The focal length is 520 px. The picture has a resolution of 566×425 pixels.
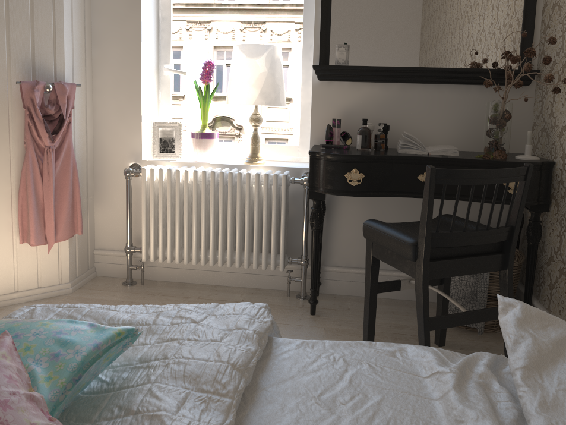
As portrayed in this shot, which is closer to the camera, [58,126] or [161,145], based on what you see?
[58,126]

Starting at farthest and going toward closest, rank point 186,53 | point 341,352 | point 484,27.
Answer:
1. point 186,53
2. point 484,27
3. point 341,352

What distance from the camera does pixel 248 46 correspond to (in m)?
2.70

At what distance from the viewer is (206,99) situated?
2.89m

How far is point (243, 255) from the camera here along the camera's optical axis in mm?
2862

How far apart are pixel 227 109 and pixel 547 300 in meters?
1.94

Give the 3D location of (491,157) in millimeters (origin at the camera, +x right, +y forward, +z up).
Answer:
(954, 2390, 253)

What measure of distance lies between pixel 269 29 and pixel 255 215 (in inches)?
42.9

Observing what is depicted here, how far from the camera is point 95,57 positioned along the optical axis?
2.86 meters

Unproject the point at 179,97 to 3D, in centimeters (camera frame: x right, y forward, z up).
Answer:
(-63, 310, 69)

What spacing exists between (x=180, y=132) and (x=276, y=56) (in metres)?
0.71

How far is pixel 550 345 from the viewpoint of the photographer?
3.55 ft

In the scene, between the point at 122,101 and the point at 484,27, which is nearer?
the point at 484,27

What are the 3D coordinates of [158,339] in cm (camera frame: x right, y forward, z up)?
(-27, 118, -28)

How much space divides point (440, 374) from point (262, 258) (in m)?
1.74

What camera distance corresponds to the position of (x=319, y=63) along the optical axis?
269 centimetres

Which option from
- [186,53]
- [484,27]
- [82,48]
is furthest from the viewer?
[186,53]

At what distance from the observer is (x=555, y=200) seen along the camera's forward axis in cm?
233

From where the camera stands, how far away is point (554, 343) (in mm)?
1086

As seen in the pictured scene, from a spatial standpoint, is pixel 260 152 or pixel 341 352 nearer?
pixel 341 352

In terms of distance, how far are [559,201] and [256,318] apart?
164cm

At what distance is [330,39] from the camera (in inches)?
105

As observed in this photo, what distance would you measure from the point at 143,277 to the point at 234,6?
5.36 feet
